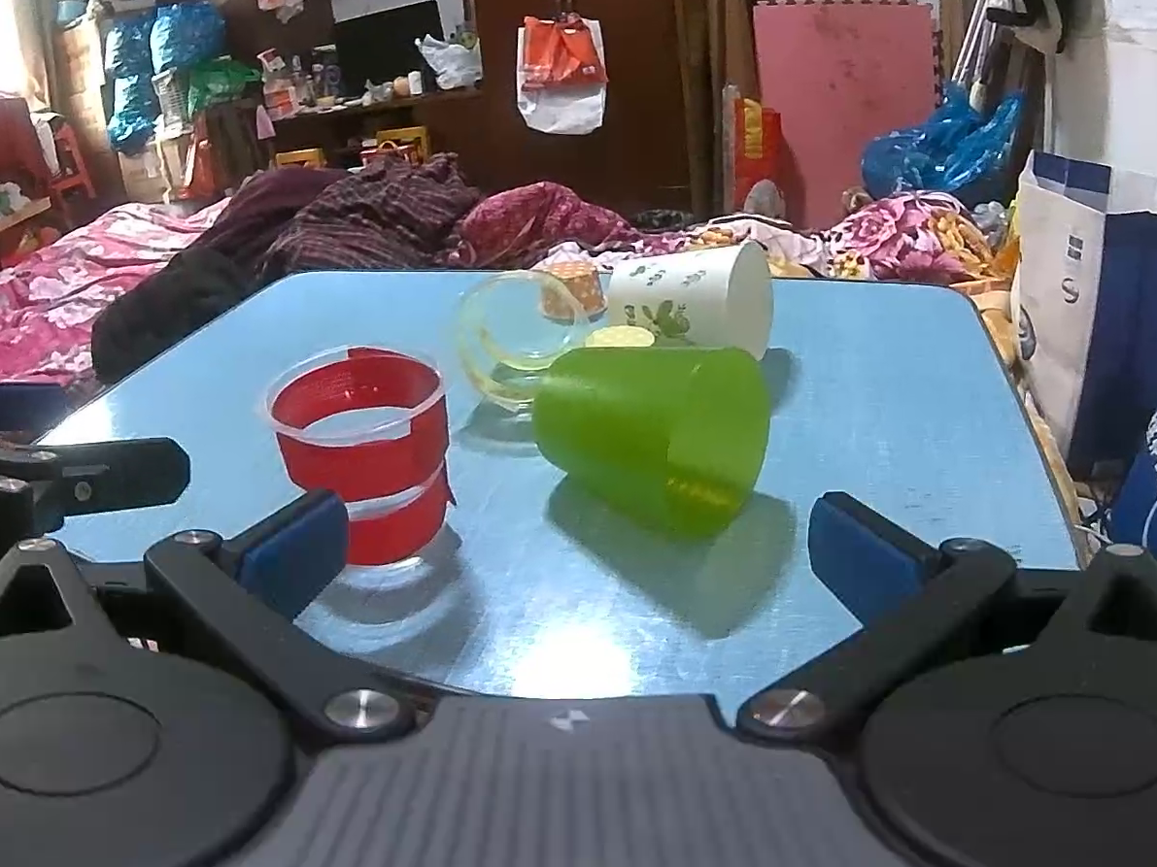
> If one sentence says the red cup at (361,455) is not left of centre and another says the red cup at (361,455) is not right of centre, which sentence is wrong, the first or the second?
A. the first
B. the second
A
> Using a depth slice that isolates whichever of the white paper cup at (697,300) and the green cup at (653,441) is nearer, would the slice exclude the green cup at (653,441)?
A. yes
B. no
B
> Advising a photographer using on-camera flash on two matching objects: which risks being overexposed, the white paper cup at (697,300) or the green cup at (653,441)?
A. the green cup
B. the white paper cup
A
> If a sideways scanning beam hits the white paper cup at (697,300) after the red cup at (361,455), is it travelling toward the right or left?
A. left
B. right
B
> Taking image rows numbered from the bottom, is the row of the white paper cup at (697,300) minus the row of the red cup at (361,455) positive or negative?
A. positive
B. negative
A
